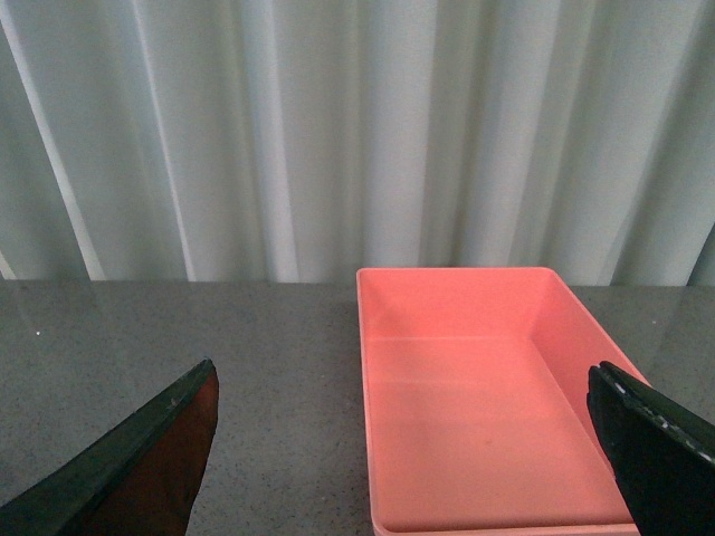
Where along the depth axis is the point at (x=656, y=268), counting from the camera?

about 69.2 cm

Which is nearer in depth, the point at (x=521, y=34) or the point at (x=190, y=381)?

the point at (x=190, y=381)

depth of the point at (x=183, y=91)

about 57.0 cm

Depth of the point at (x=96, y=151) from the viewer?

about 62.0 cm

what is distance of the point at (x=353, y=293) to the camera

about 68.0 cm

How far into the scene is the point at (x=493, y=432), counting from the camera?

about 44.8 cm

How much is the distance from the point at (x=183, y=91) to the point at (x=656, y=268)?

about 74.0 cm

